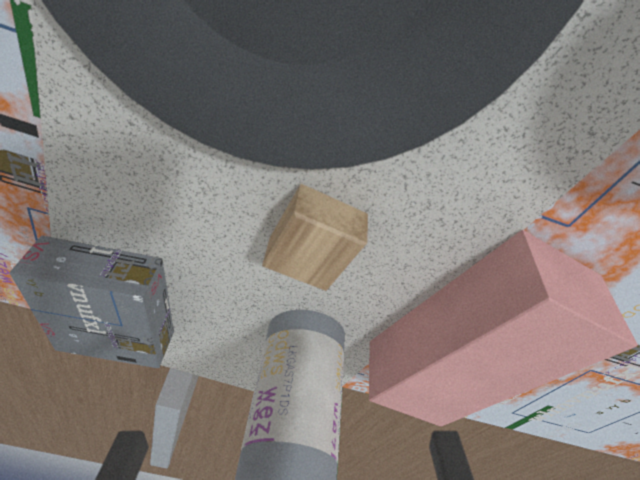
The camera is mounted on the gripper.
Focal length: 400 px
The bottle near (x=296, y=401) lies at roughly 21.4 centimetres from the camera.
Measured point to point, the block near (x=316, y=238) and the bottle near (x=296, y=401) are 9.6 centimetres apart.
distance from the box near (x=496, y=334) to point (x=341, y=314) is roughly 10.0 centimetres
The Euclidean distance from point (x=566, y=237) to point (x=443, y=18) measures 12.8 centimetres.
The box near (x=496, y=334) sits 18.3 centimetres from the camera.
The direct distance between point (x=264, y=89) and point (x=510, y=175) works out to 11.0 centimetres.
